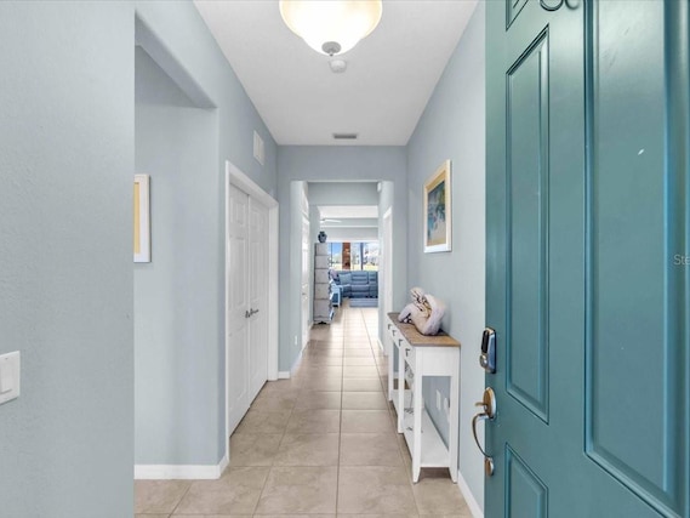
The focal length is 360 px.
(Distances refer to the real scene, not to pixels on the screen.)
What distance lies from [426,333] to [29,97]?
2.21 m

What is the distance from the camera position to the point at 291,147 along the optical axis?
4.09 metres

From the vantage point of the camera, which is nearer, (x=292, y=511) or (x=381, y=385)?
(x=292, y=511)

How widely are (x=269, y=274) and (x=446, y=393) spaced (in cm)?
227

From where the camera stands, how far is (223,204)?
2350 millimetres

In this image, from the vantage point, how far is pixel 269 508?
200cm

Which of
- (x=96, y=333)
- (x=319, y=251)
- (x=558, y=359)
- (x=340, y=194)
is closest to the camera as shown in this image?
(x=558, y=359)

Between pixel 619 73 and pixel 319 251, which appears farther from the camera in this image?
pixel 319 251

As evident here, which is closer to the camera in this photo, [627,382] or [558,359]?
[627,382]

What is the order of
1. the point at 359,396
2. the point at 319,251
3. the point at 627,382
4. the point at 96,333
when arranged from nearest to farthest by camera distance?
the point at 627,382, the point at 96,333, the point at 359,396, the point at 319,251

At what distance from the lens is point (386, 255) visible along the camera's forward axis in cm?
499

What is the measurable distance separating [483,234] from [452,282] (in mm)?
604

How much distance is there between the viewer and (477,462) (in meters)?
1.92

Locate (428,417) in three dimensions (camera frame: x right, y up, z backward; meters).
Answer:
(0.68, -1.30, -2.96)

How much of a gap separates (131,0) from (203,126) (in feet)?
2.99

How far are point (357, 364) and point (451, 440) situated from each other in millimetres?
2661

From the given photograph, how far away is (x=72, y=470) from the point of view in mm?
1042

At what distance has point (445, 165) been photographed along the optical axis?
242cm

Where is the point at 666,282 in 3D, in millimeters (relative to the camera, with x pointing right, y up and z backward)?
(424, -30, -476)

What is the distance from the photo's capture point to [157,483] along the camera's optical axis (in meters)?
2.24

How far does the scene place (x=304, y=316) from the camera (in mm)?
5773

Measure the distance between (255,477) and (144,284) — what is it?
139 cm

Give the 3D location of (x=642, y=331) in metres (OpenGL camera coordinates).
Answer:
(0.42, -0.10, -0.51)
